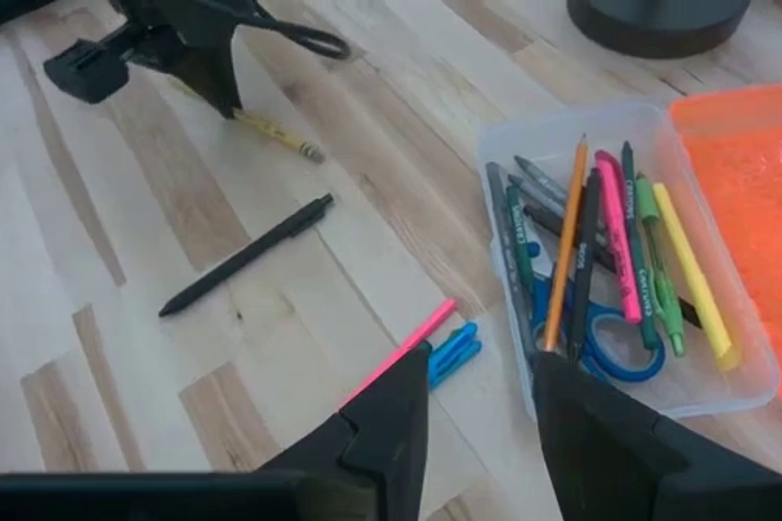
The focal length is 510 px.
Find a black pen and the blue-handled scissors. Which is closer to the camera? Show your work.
Black pen: at (310, 215), depth: about 37.1 cm
Blue-handled scissors: at (603, 313), depth: about 30.7 cm
Compare the depths: 30.7 < 37.1
Closer: blue-handled scissors
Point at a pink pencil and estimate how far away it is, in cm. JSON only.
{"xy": [603, 157], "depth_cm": 35.8}
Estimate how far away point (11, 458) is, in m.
0.313
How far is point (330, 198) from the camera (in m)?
0.378
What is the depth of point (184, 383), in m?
0.326
